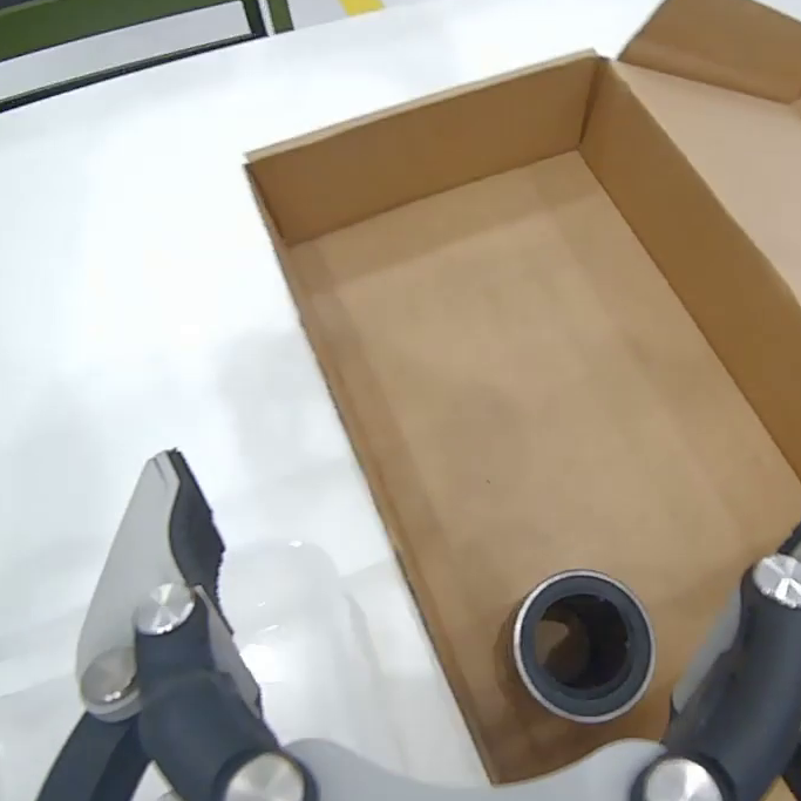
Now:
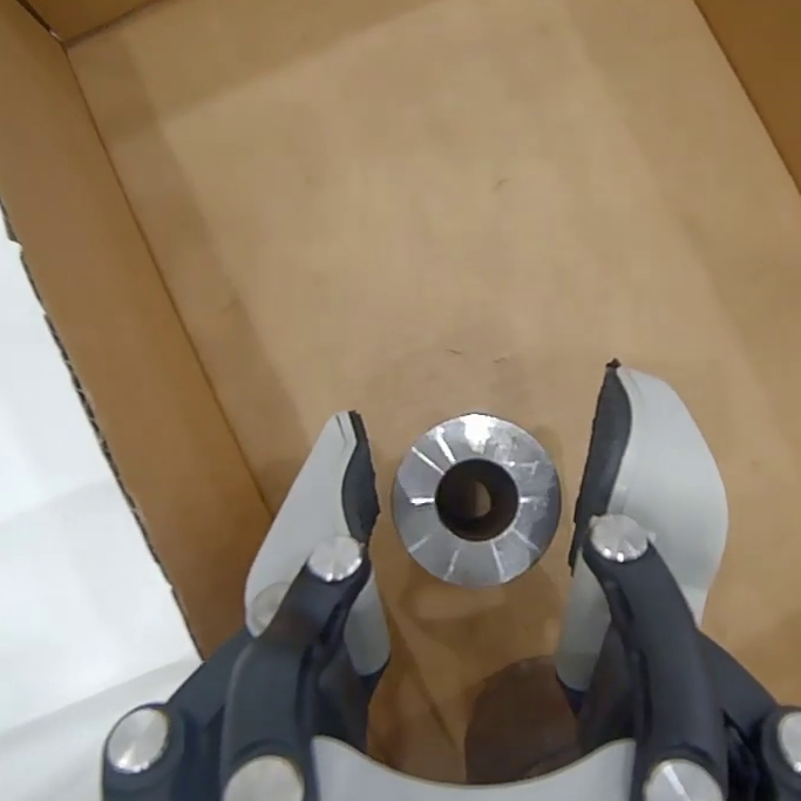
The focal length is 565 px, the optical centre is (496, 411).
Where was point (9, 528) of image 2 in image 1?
[222, 506]
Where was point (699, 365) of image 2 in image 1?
[642, 419]
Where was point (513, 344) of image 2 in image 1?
[531, 405]
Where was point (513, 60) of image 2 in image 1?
[531, 259]
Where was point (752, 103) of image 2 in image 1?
[667, 279]
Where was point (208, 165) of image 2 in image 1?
[363, 309]
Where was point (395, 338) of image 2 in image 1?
[463, 401]
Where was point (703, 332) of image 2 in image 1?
[643, 401]
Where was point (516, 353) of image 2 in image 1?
[533, 410]
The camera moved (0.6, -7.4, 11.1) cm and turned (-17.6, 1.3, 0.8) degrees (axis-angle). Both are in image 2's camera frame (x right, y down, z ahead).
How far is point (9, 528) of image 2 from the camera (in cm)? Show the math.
Same point in image 1: (222, 506)
Lens distortion: too large to triangulate
Estimated depth: about 17.0 cm
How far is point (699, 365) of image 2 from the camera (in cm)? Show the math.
Same point in image 1: (642, 419)
Lens distortion: small
With the camera's turn undone = (642, 419) rotated by (17.6, -1.3, -0.8) degrees = (633, 239)
Disparity in y = 239 - 365 = -126 px
Pixels from centre = 239 - 411 = -172 px
Depth = (focal length * move down - pixels from centre * move ahead) / disparity = (565 * (-7.4) - (-172) * 11.1) / (-126) = (-4181 - (-1909.2)) / (-126) = -2271.8 / (-126) = 18.0 cm
